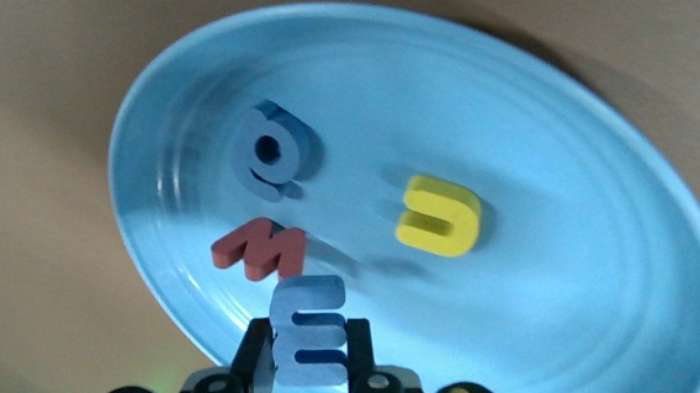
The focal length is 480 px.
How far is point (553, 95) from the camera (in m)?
0.109
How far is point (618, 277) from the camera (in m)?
0.139
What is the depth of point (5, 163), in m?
0.237
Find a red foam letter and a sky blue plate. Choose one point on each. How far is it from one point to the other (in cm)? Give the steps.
Red foam letter: pixel (265, 251), depth ~ 16.8 cm
Sky blue plate: pixel (586, 307), depth ~ 15.0 cm
Gap across the image ~ 10.5 cm
Depth gap = 16.8 - 15.0 = 1.8 cm
Distance = sqrt(gap across the image**2 + depth gap**2) = sqrt(10.5**2 + 1.8**2) = 10.7 cm
